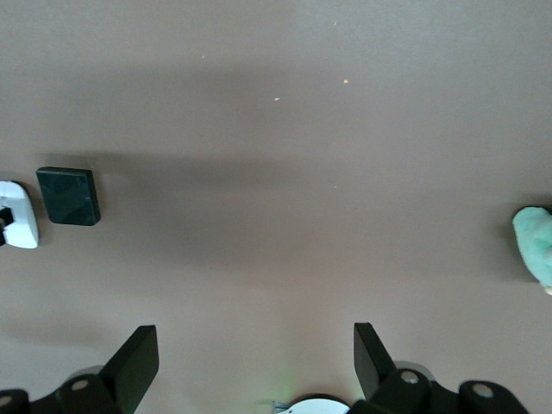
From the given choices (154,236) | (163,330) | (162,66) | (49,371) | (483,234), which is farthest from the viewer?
(49,371)

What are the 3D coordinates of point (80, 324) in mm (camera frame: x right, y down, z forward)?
(-361, 213, 605)

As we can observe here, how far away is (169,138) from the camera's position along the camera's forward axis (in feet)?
1.432

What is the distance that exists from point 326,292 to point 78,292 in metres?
0.424

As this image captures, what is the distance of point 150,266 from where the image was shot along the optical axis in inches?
20.95

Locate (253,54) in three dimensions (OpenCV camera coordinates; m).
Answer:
(-0.029, -0.177, 0.384)

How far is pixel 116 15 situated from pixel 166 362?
57.4 centimetres

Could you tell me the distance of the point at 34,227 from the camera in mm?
506

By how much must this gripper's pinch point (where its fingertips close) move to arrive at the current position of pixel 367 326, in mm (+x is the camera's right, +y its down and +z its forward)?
(49, -10, -24)

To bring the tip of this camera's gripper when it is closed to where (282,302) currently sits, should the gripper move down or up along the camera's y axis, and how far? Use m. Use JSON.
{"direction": "down", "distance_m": 0.093}

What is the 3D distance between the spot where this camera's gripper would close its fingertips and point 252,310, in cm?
40.8

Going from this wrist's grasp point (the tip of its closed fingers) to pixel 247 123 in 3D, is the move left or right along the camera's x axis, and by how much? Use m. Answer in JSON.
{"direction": "left", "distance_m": 0.028}

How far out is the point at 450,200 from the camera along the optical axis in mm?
442

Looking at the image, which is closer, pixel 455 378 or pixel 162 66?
pixel 162 66

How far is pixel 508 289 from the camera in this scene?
19.51 inches

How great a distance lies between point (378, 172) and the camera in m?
0.433

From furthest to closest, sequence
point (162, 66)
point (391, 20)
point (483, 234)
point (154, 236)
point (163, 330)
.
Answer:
point (163, 330) → point (154, 236) → point (483, 234) → point (162, 66) → point (391, 20)

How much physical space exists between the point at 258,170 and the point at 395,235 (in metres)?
0.213

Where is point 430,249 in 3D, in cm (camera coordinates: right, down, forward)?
(21.9, 5.9, 47.7)

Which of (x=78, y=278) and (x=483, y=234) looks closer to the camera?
(x=483, y=234)

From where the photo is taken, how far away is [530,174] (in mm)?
418

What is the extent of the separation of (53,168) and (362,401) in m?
0.518

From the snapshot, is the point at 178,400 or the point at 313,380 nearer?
the point at 313,380

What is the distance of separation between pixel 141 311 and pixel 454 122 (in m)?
0.560

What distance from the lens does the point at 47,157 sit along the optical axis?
18.20 inches

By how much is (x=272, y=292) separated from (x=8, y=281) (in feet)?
1.509

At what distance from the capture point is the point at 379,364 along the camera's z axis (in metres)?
0.114
